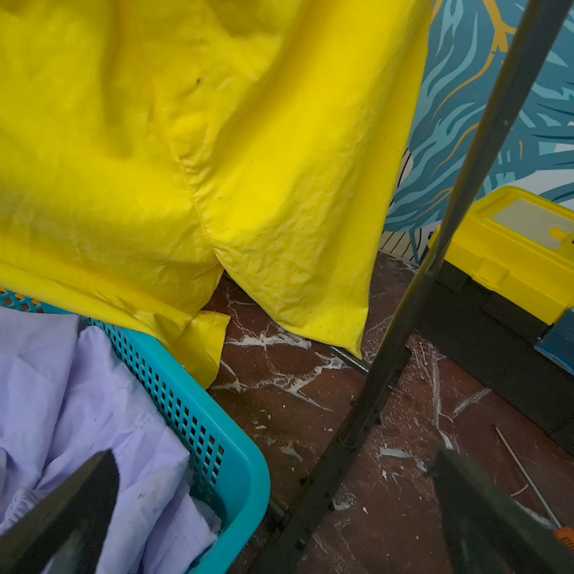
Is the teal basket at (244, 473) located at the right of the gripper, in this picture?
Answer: no
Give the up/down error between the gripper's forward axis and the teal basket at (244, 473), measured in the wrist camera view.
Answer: down: 5.0 inches
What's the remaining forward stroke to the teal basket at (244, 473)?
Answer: roughly 3.4 inches
